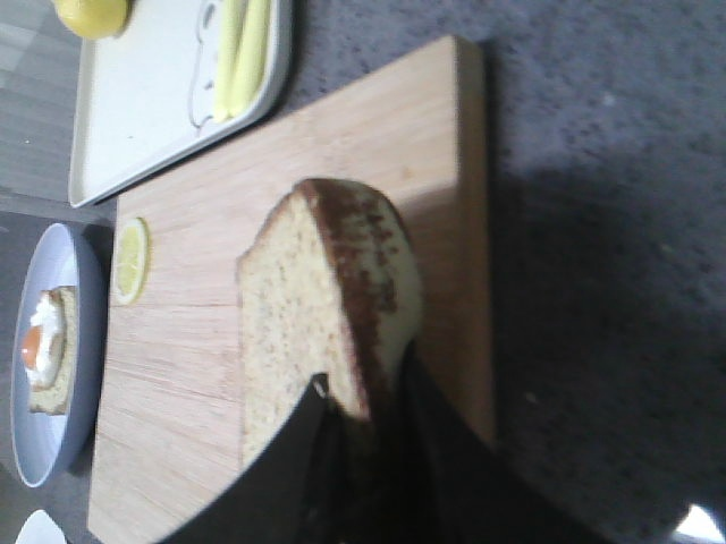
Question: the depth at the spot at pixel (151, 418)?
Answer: 32.8 cm

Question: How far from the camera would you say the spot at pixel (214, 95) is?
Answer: 33.3 cm

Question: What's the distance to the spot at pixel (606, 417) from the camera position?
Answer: 14.9 cm

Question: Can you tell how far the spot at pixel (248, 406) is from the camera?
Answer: 17.9 cm

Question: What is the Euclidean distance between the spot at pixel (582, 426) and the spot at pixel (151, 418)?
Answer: 25.7 cm

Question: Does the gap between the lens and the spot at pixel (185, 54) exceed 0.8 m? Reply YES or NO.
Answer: NO

